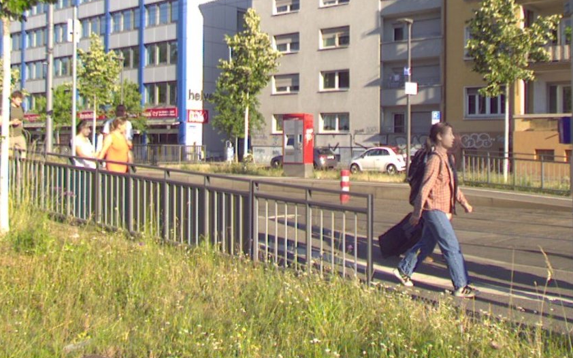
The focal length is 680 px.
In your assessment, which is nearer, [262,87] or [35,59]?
[262,87]

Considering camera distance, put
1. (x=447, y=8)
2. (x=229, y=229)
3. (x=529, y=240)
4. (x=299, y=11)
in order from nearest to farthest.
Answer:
(x=229, y=229), (x=529, y=240), (x=447, y=8), (x=299, y=11)

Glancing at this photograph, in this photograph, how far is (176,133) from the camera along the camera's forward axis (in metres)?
55.2

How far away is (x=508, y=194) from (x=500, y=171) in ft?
5.83

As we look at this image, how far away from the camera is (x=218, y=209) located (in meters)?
7.37

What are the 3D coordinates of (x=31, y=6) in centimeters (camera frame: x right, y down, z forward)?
(-306, -201, 791)

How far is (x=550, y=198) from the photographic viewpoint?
15.9 m

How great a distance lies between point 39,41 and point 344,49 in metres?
38.6

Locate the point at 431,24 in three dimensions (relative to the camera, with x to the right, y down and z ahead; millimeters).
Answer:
(8800, -9142, 41211)

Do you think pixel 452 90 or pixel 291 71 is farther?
pixel 291 71

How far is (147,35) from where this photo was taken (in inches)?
2229

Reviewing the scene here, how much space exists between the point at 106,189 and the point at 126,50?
52.8 meters

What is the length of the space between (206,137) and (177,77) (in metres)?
5.46

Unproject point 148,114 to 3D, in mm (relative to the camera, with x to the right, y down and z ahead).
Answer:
(-11686, -5279, 56594)

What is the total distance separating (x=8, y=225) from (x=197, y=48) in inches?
1910

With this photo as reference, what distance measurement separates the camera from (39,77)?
68.6 metres

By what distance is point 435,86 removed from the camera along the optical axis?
4129cm

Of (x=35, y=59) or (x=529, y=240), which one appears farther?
(x=35, y=59)

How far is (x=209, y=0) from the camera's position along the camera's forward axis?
183ft

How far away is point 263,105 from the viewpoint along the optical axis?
48.5 metres

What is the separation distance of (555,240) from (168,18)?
48936mm

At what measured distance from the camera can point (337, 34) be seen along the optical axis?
44313mm

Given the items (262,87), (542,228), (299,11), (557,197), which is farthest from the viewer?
(299,11)
